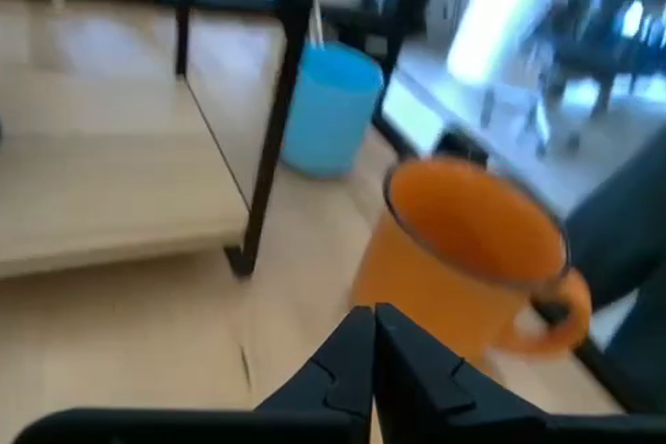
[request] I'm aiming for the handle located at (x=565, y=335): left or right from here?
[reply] Relative to my fingers, the handle located at (x=565, y=335) is on my right.
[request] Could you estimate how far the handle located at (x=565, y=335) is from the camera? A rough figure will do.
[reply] In camera coordinates, the handle located at (x=565, y=335) has a depth of 257 millimeters.
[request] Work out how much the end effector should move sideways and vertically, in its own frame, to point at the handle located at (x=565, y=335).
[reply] Aligning the claw with the handle located at (x=565, y=335) in the gripper's frame takes 126 millimeters right and 81 millimeters down.
